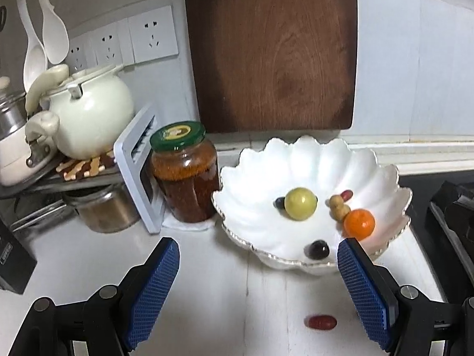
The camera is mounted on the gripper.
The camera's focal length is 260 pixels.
- Suppose this picture is shown in an ordinary, unmirrored preview. Does the green-lidded jar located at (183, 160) appear on the right or left side of the dark round fruit located at (317, 250)?
(A) right
(B) left
- (B) left
- Is a small leftward camera yaw a good way to centre the white scalloped bowl located at (329, 169)?
(A) no
(B) yes
- (A) no
- Would the right arm have the shorter reach to the white scalloped bowl located at (329, 169), if arms stood at the photo's left and right edges?
(A) no
(B) yes
- (B) yes
- Hooking the dark round fruit located at (317, 250) and towing it rightward across the picture would take it which way, away from the centre or toward the centre?
(A) away from the centre
(B) toward the centre
- (A) away from the centre
